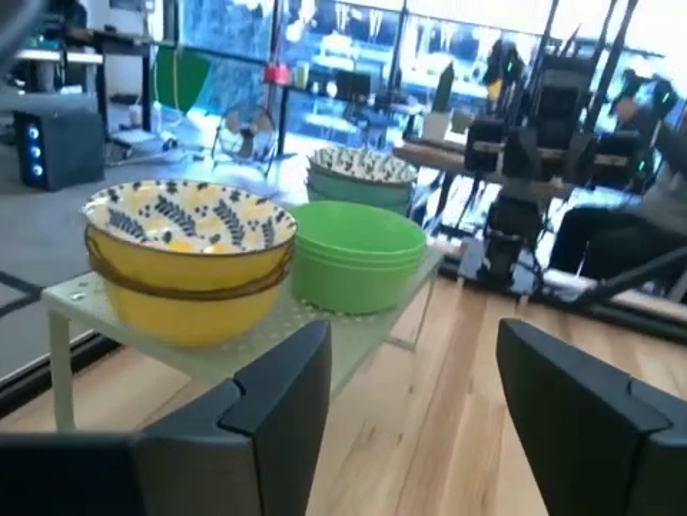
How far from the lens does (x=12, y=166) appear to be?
135.55 inches

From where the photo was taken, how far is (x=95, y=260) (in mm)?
264

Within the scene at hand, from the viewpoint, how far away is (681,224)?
1.94 m

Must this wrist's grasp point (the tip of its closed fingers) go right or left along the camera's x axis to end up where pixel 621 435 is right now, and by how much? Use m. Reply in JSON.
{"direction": "right", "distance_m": 0.020}

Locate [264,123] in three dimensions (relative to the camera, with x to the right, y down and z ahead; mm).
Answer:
(-741, -1263, 4450)

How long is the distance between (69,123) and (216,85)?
5.816 ft

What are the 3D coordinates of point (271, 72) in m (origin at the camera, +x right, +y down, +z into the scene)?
(-0.675, -1.755, 4.453)

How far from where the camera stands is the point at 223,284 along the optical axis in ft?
0.84

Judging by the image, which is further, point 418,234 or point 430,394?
point 430,394

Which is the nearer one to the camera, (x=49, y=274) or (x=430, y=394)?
(x=430, y=394)

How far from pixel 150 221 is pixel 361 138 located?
424.6 centimetres

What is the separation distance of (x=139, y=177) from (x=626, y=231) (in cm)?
335.1

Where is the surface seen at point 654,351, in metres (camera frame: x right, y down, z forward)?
(0.465, 0.140, 0.656)

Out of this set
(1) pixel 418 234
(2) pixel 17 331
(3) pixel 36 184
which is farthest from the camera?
(3) pixel 36 184

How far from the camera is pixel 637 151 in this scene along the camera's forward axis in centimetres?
49.3

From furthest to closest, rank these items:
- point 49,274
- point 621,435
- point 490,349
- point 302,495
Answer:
point 49,274 > point 490,349 > point 302,495 > point 621,435

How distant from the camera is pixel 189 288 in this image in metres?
0.25

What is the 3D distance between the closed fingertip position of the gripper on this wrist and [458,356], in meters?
0.50

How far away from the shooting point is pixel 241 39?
4455 millimetres

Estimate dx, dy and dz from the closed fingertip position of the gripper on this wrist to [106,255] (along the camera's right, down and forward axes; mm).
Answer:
(-143, -21, 147)

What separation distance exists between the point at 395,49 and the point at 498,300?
3.79 metres

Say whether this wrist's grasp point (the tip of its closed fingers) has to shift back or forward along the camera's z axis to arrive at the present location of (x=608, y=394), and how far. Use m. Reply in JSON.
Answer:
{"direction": "back", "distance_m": 0.043}

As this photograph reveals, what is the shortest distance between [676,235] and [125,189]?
2.31m

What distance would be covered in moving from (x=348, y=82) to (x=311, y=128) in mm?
566

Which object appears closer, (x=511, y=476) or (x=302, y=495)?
(x=302, y=495)

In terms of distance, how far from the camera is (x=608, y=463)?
6.2cm

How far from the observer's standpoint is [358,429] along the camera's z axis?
441 mm
